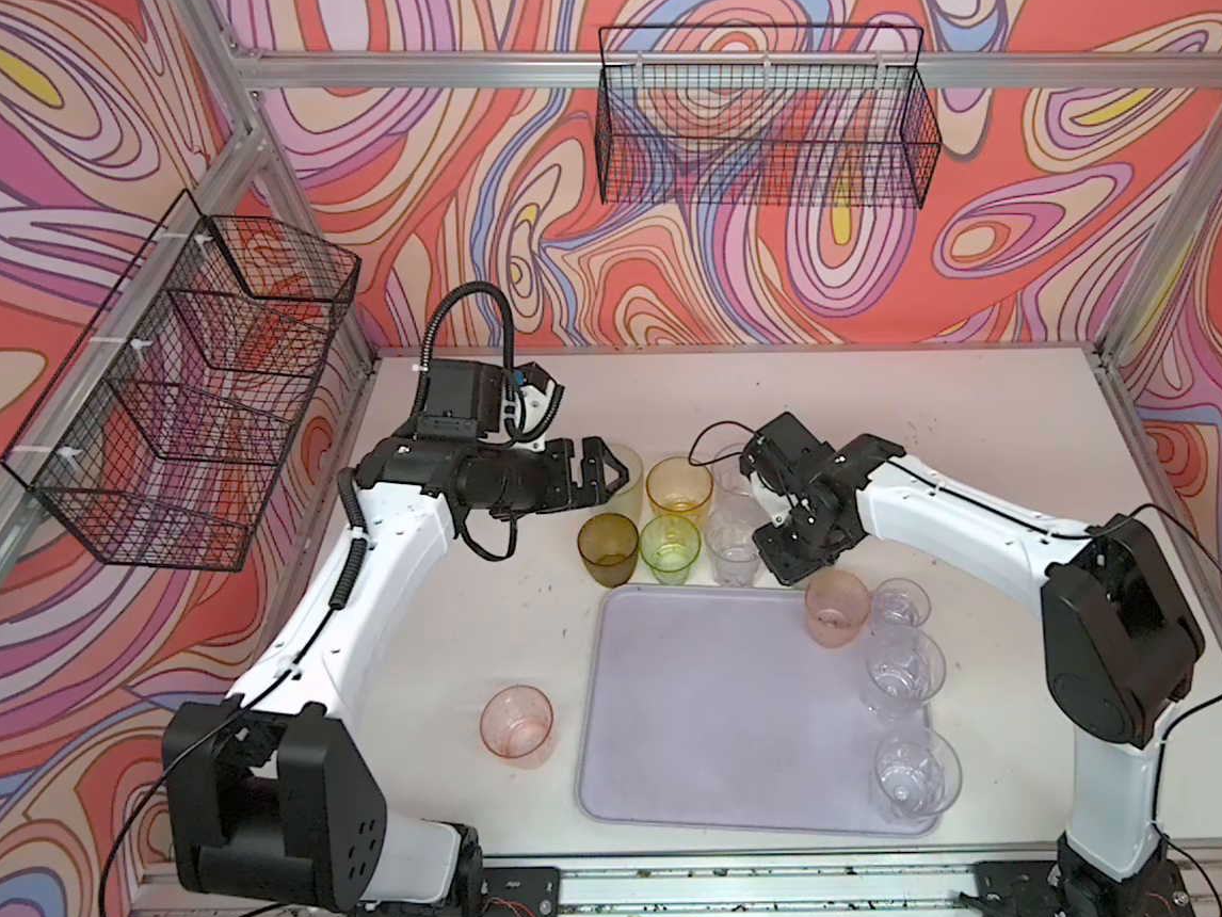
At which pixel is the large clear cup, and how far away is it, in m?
(916, 777), 0.825 m
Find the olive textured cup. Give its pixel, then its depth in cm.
(609, 542), 97.5 cm
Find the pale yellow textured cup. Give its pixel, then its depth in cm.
(628, 500), 94.5 cm
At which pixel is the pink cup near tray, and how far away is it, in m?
(516, 724), 0.861 m
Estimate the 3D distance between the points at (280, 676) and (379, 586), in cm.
7.4
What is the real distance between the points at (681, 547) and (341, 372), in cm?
62.9
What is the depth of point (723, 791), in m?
0.819
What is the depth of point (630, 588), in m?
0.965
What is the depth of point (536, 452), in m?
0.742
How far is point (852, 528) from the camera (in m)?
0.676
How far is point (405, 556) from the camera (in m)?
0.522
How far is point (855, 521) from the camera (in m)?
0.665
